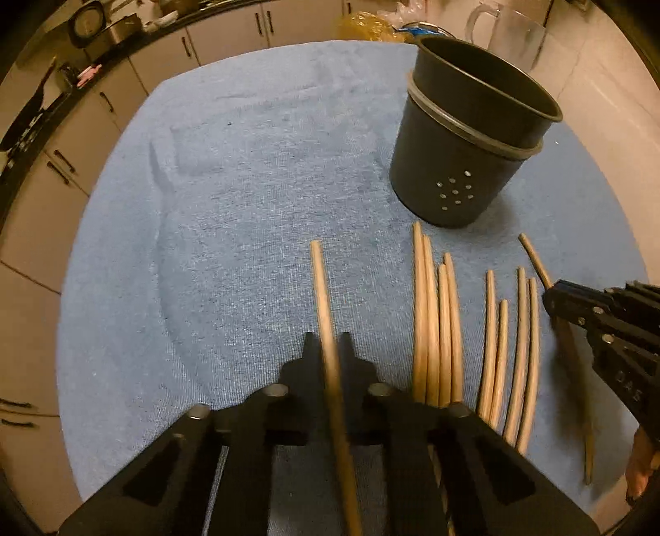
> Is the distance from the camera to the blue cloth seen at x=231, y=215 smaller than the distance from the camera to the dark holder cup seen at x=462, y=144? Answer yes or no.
No
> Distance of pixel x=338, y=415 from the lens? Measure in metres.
0.112 m
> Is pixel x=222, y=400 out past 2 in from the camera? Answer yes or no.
Yes
